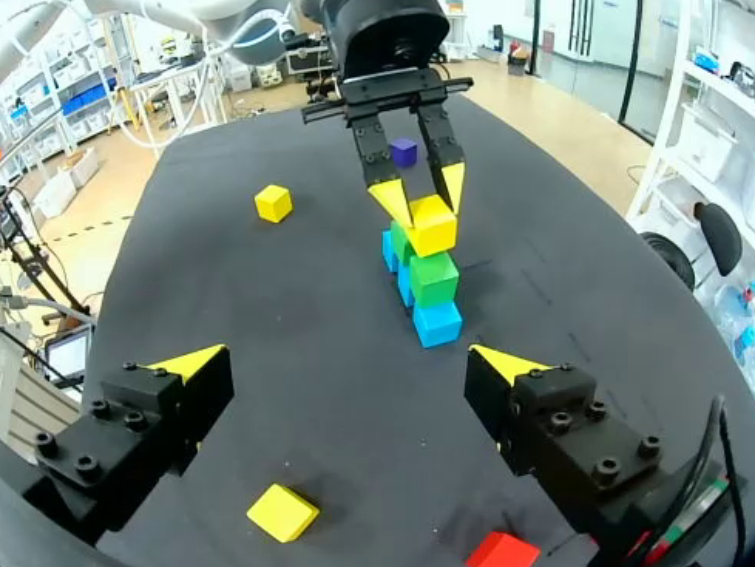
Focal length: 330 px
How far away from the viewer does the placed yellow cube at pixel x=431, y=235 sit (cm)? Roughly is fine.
23 centimetres
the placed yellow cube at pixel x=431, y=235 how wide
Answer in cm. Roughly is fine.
4 centimetres
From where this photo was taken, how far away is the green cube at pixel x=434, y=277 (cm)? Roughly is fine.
23 centimetres
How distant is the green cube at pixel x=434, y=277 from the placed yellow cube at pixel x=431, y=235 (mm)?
30 millimetres
